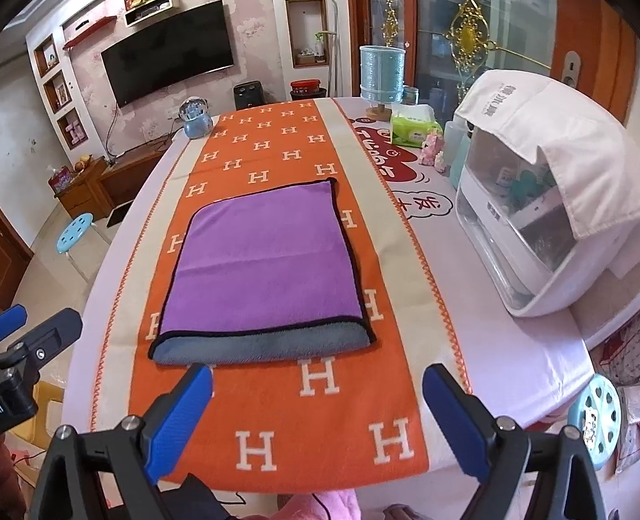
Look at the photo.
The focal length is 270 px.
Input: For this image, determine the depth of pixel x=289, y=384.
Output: I'd say 11.3 in.
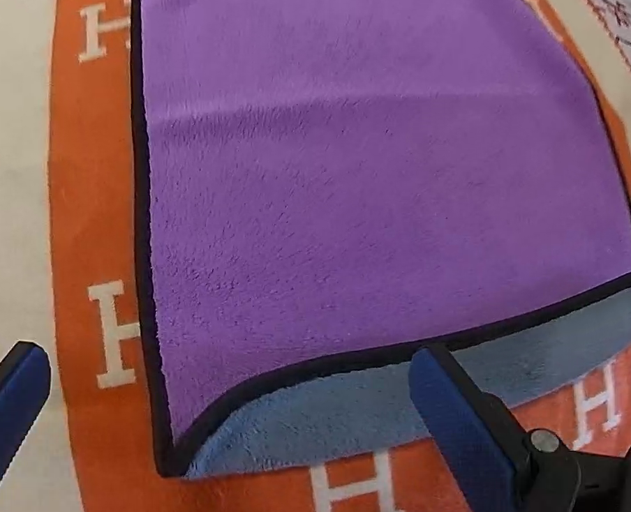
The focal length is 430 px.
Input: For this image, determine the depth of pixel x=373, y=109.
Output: I'd say 8.2 in.
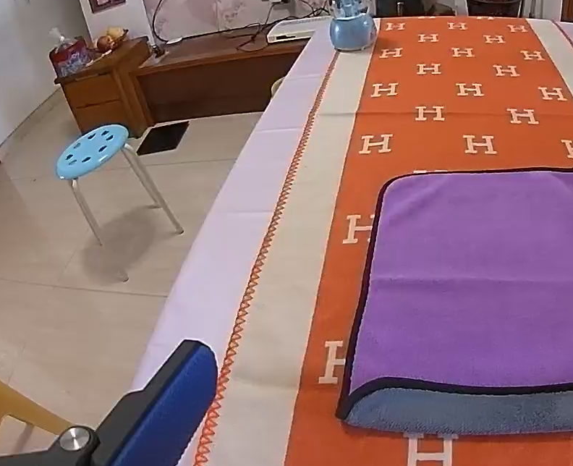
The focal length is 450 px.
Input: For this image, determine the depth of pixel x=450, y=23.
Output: I'd say 37.5 in.
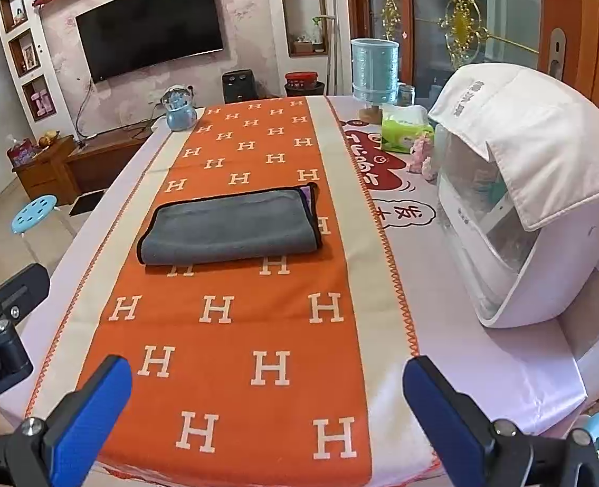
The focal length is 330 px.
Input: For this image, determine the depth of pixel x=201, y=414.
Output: I'd say 12.3 in.
